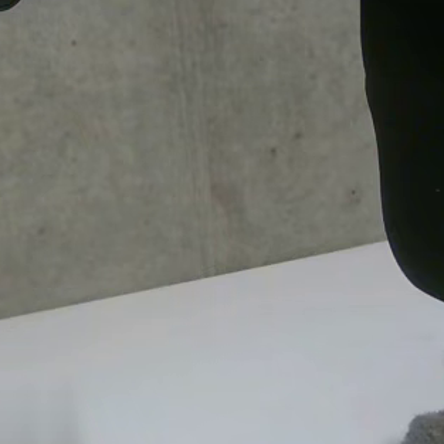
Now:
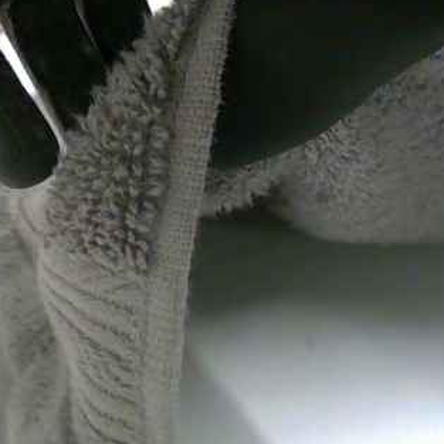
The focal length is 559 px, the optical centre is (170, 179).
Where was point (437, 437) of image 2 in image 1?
out of view
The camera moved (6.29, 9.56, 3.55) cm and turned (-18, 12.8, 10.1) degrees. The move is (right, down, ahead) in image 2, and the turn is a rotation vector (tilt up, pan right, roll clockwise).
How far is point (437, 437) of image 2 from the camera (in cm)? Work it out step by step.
Match in image 1: out of view, so can't triangulate
Depth by eye ≈ 19.5 cm
